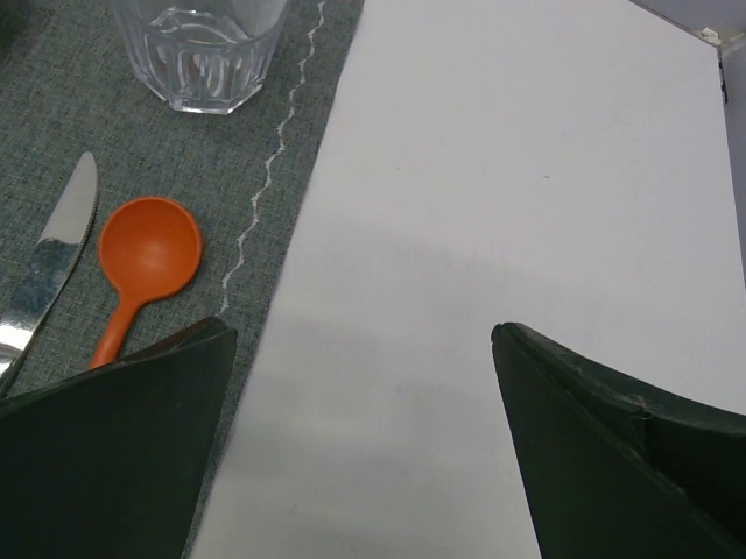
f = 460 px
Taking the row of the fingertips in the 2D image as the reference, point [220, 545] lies below it.
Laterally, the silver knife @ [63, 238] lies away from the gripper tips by 128 mm to the left.
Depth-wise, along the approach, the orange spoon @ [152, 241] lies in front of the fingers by 54 mm.
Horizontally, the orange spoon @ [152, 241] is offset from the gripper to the left.
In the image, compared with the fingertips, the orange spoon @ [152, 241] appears higher.
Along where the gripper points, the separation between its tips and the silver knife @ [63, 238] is 54 mm.
